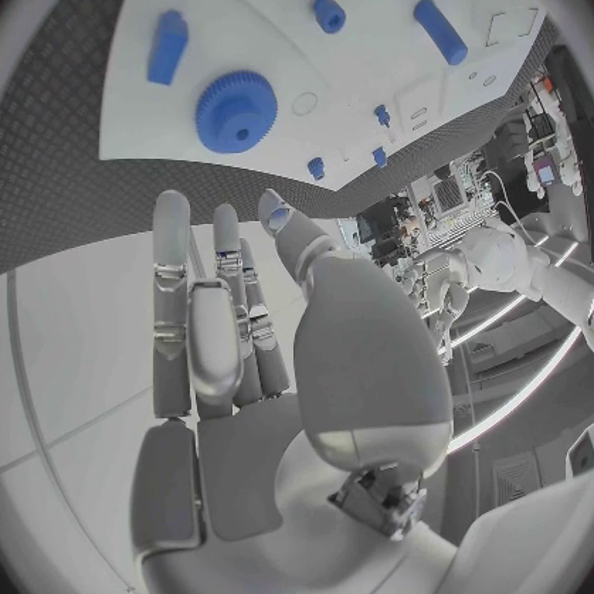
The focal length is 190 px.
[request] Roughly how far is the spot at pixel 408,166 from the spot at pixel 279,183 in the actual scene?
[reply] ~36.0 cm
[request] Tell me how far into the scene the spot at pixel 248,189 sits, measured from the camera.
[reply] About 23.9 cm from the camera.
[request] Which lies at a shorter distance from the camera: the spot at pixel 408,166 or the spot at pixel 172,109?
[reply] the spot at pixel 172,109
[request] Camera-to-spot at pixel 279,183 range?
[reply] It's 26.2 cm away.
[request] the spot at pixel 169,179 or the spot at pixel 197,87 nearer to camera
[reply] the spot at pixel 197,87
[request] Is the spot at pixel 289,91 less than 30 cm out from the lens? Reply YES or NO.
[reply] YES
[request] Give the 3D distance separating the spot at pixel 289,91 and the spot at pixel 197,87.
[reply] Somewhere around 7.2 cm.
